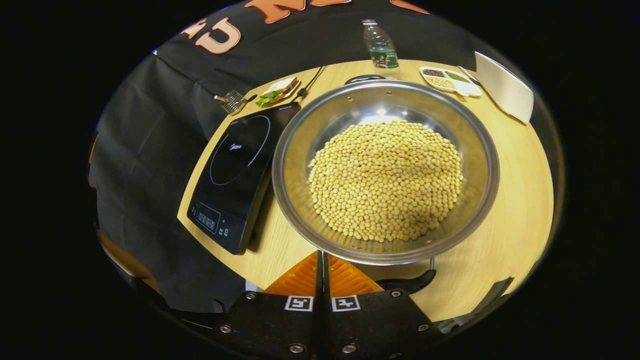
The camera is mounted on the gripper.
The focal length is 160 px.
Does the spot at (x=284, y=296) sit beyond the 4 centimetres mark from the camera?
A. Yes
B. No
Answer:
A
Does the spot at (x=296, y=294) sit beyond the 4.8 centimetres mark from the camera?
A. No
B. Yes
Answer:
B
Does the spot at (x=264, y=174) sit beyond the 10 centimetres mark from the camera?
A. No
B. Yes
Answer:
B
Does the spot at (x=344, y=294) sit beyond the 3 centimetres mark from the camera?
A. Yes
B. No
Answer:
A
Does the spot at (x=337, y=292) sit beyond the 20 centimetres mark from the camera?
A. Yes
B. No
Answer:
B
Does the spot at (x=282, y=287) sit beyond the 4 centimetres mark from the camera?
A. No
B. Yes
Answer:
B
